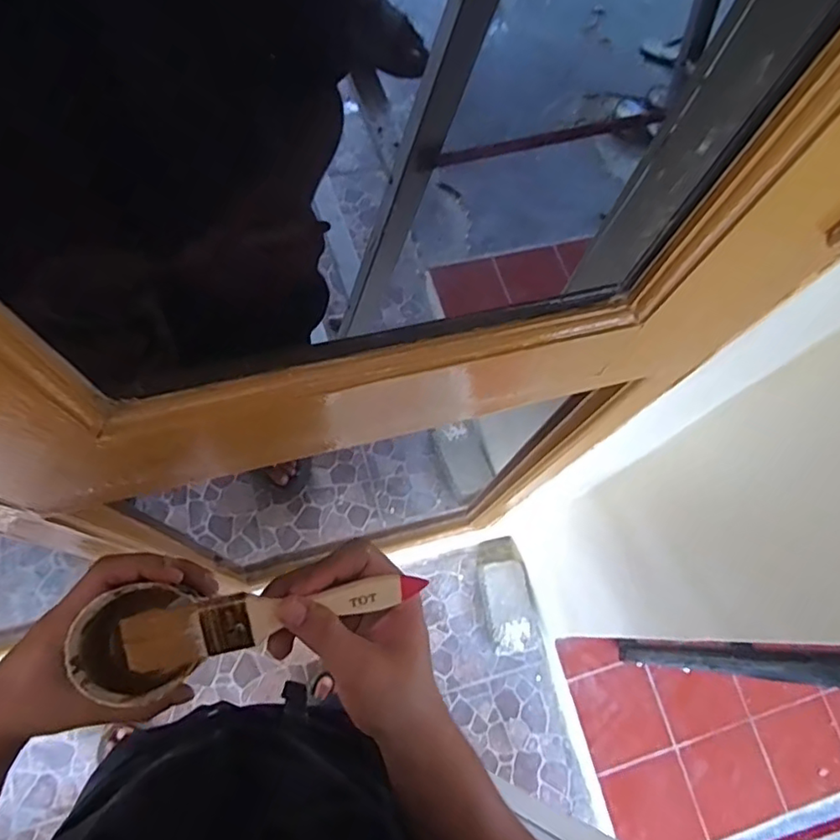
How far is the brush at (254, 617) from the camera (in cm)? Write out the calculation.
Edge pixels: (124, 655), (428, 581)
Real size across the view ≈ 17.0 cm
Size in pixels = √((428 - 124)² + (655 - 581)²) = 313 px
Focal length ≈ 590 px
Depth = focal length · real size / size in pixels = 590 · 17.0 / 313 = 32.0 cm
